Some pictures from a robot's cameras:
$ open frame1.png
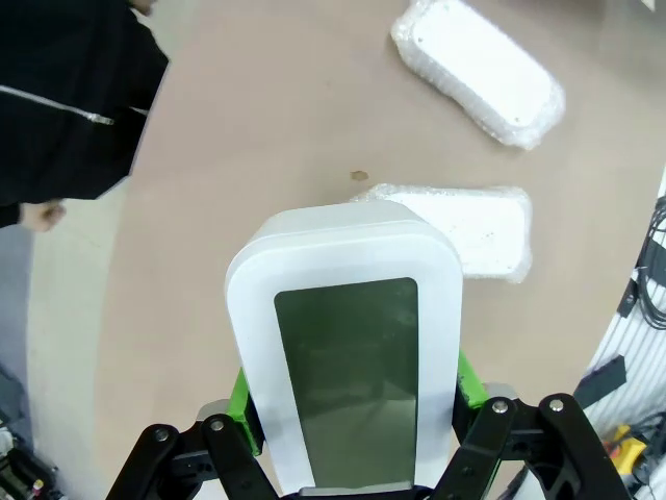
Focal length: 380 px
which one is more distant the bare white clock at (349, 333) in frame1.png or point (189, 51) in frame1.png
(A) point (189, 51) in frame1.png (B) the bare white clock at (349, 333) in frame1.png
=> A
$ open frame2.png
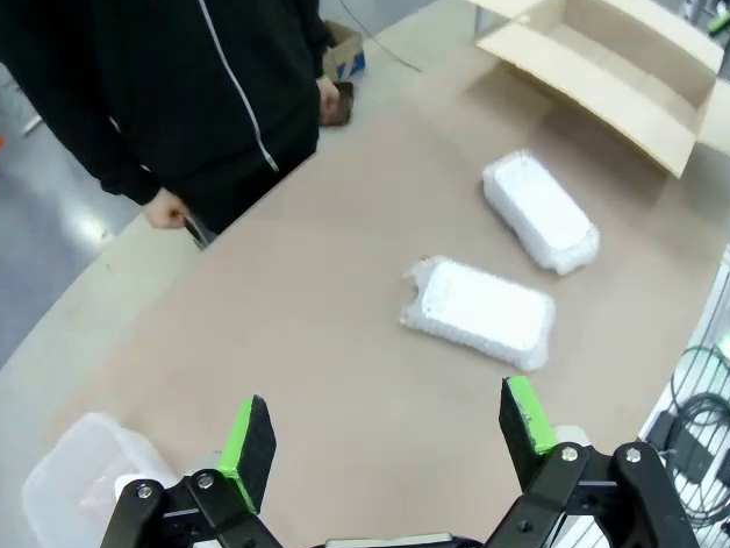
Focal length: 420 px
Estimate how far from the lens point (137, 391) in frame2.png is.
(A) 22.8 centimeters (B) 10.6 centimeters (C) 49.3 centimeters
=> C
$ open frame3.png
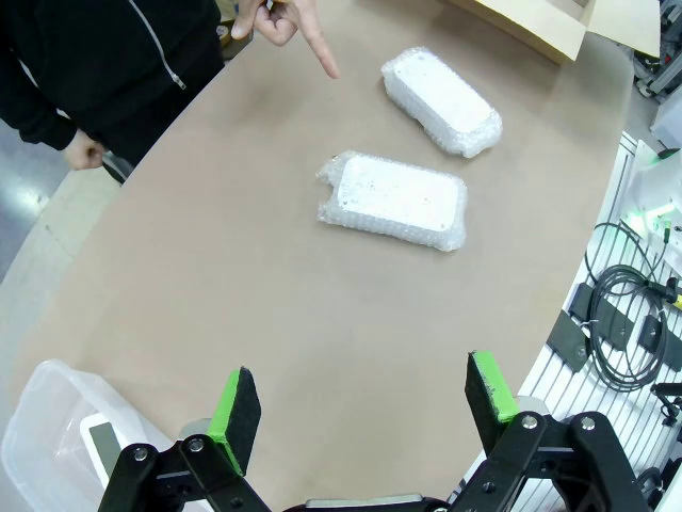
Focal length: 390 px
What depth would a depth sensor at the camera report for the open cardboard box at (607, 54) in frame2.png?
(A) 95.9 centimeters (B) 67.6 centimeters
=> B
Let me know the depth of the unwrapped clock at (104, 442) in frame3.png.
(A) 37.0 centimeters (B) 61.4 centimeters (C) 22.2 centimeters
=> A
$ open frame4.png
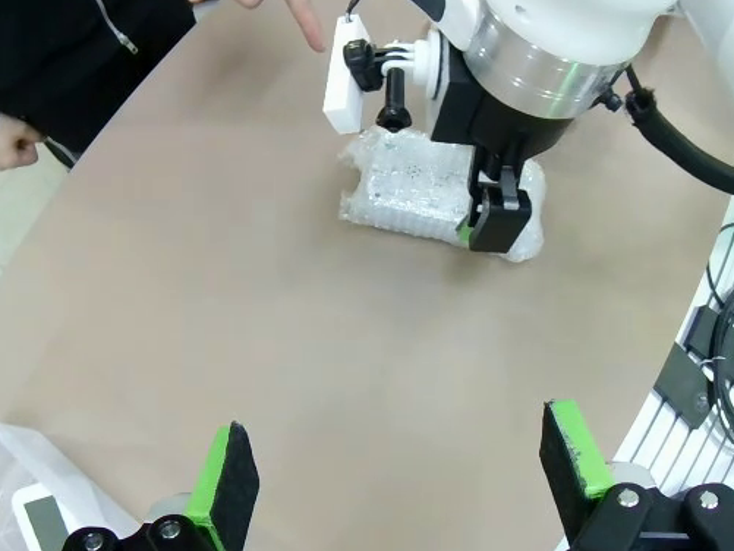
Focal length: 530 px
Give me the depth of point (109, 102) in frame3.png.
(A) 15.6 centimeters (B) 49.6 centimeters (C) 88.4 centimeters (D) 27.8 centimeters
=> B
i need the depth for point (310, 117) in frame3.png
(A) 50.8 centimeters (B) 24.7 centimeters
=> A
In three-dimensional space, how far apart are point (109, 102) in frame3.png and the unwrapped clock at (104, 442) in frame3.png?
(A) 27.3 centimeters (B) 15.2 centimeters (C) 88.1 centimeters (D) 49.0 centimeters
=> D
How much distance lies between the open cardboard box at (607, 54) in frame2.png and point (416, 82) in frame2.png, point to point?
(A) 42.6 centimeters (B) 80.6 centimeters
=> A
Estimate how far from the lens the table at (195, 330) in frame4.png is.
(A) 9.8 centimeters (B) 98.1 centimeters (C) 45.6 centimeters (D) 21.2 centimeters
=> C
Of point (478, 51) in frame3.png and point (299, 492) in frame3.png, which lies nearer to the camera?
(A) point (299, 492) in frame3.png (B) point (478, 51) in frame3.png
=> A
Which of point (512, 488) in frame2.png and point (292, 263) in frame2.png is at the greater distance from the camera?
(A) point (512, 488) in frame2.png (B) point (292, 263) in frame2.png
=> B
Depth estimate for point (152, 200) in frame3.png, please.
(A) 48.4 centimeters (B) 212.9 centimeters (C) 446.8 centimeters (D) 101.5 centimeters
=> A
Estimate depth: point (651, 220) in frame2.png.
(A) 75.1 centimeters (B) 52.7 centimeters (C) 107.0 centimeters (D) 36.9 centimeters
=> B
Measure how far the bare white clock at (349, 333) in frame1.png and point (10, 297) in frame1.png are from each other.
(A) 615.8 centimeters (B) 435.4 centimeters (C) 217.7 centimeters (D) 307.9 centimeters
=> C
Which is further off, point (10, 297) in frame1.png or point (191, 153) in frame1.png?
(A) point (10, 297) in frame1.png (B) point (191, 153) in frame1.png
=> A
